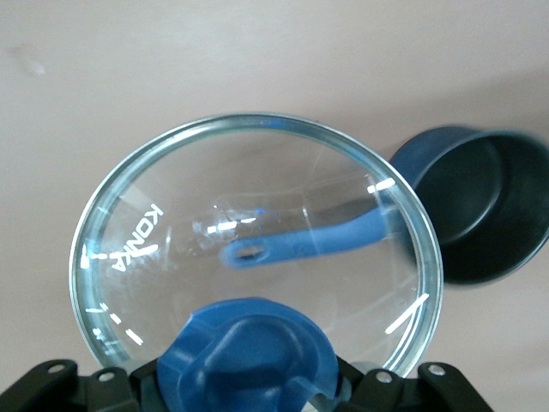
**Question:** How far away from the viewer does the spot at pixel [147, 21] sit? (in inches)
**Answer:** Approximately 12.7 in

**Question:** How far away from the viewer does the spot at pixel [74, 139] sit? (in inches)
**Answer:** Approximately 14.1 in

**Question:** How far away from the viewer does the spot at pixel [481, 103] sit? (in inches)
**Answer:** Approximately 15.0 in

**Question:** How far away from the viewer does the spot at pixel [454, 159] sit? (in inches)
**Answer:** Approximately 15.7 in

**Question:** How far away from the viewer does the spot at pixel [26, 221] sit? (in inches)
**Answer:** Approximately 15.3 in

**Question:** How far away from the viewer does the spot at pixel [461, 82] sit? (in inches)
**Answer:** Approximately 14.6 in

